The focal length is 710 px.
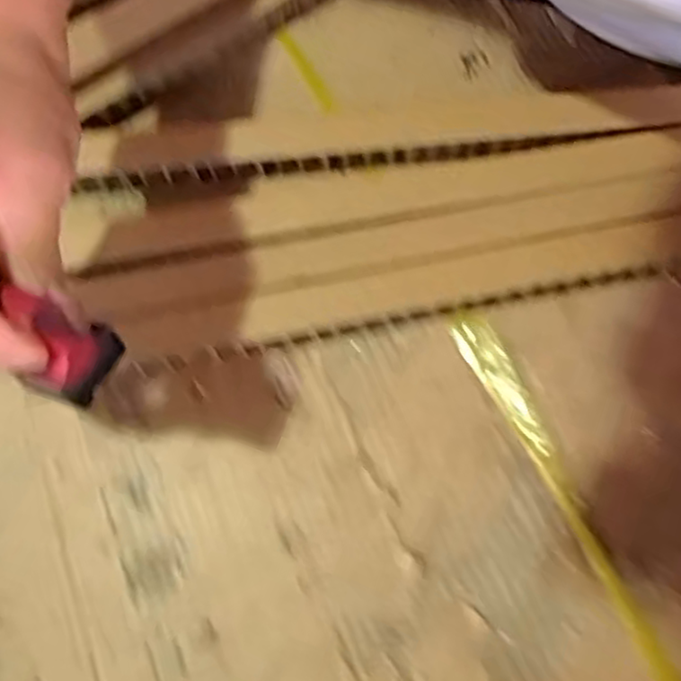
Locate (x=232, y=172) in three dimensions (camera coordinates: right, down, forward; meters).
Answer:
(-0.064, -0.104, 0.422)

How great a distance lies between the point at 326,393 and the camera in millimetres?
394

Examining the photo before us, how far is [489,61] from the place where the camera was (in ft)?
1.433

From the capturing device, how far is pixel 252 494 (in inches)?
15.18

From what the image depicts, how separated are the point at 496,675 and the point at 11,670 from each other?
22.4 centimetres

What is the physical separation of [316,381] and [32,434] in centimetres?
15.0

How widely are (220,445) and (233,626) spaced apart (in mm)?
84

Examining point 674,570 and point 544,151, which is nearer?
point 674,570

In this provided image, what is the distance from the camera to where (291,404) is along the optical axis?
0.394 metres

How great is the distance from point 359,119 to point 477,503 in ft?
0.746

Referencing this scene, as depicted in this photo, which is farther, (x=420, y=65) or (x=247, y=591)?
(x=420, y=65)

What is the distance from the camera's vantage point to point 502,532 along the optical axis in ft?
1.204

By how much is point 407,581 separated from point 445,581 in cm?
1.8

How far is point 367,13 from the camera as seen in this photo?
45.5 cm

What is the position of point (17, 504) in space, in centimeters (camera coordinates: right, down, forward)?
(-16.1, 7.8, 39.4)

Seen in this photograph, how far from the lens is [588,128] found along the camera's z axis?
39.9cm

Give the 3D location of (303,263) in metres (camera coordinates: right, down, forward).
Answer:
(-0.019, -0.044, 0.386)

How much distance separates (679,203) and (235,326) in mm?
253

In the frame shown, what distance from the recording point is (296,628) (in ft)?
1.210

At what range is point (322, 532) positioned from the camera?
37.7 centimetres

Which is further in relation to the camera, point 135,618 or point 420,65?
point 420,65
